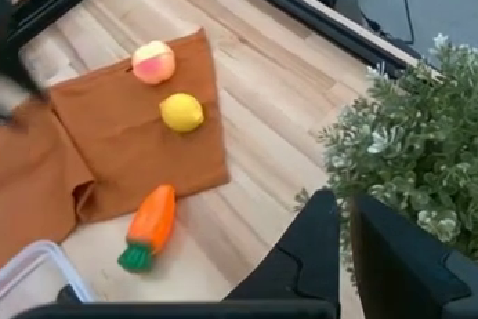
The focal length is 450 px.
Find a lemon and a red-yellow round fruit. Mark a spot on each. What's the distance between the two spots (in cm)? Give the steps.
Lemon: pixel (178, 108), depth ≈ 50.5 cm
Red-yellow round fruit: pixel (154, 55), depth ≈ 54.9 cm
Gap in the image plane ≈ 7.8 cm
Depth gap = 54.9 − 50.5 = 4.4 cm
Distance = √(gap in the image plane² + depth gap²) = √(7.8² + 4.4²) = 9.0 cm
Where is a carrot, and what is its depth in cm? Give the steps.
Location: (151, 225)
Edge pixels: (129, 271), (171, 187)
Size in the image = √((171 − 129)² + (271 − 187)²) = 94 px
Real size ≈ 9.1 cm
Distance = focal length × real size / size in the image = 450 × 9.1 / 94 = 43.6 cm
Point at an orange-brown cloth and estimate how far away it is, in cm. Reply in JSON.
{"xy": [65, 173], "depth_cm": 49.4}
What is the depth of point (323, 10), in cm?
57.3
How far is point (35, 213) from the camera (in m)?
0.515
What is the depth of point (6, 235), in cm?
50.8
